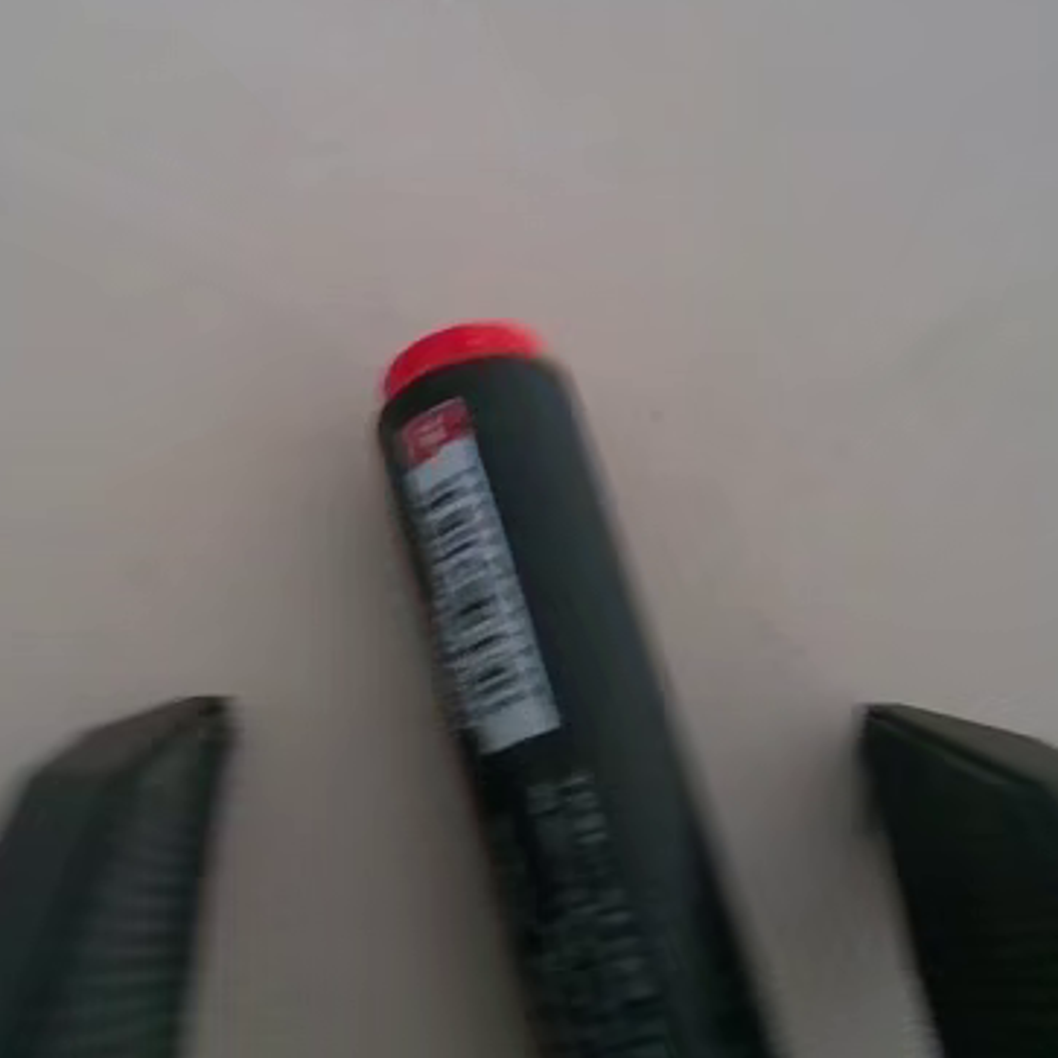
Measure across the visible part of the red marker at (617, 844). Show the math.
Actual size ≈ 1.6 cm
Edges: (493, 882), (700, 819)
Size in the image = √((700 - 493)² + (882 - 819)²) = 216 px
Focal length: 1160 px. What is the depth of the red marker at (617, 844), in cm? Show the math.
Distance from the camera = focal length × actual size / size in the image = 1160 × 1.6 / 216 = 8.6 cm
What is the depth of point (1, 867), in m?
0.068
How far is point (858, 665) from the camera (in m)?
0.101
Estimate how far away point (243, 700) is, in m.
0.101
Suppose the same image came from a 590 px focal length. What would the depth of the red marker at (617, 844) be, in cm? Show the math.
Distance from the camera = focal length × actual size / size in the image = 590 × 1.6 / 216 = 4.4 cm
